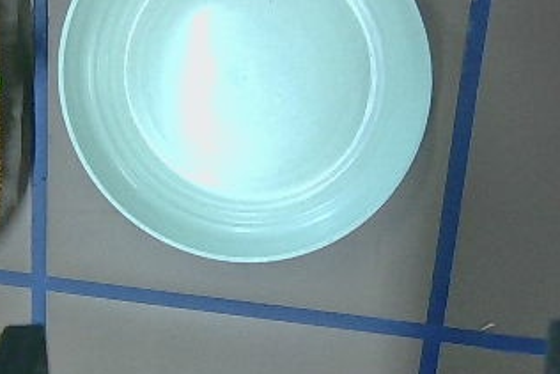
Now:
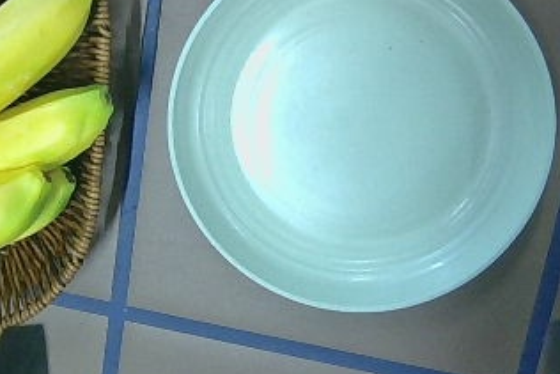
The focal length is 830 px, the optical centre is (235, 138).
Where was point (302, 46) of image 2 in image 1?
[186, 6]
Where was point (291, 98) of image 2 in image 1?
[180, 58]
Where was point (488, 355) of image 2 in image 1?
[397, 296]
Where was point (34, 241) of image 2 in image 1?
out of view
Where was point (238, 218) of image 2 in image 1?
[140, 180]
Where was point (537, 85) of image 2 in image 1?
[411, 25]
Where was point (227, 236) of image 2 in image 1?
[130, 198]
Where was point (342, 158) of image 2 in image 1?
[236, 113]
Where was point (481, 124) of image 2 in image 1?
[364, 69]
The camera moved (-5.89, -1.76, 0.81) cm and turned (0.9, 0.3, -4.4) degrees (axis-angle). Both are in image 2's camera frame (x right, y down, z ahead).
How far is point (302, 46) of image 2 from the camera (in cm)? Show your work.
In image 1: (186, 6)
Lens distortion: small
With the camera's turn undone = (186, 6) rotated by (-0.9, -0.3, 4.4) degrees = (192, 16)
Parallax in x = 192 - 302 = -110 px
Pixels from centre = 192 - 235 = -43 px
Depth = (focal length * move right - pixels from centre * move ahead) / parallax = (830 * (-5.89) - (-43) * 0.81) / (-110) = (-4888.7 - (-34.83)) / (-110) = -4853.87 / (-110) = 44.1 cm
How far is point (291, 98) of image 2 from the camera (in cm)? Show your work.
In image 1: (180, 58)
Lens distortion: small
With the camera's turn undone = (180, 58) rotated by (-0.9, -0.3, 4.4) degrees = (182, 67)
Parallax in x = 182 - 291 = -109 px
Pixels from centre = 182 - 235 = -53 px
Depth = (focal length * move right - pixels from centre * move ahead) / parallax = (830 * (-5.89) - (-53) * 0.81) / (-109) = (-4888.7 - (-42.93)) / (-109) = -4845.77 / (-109) = 44.5 cm
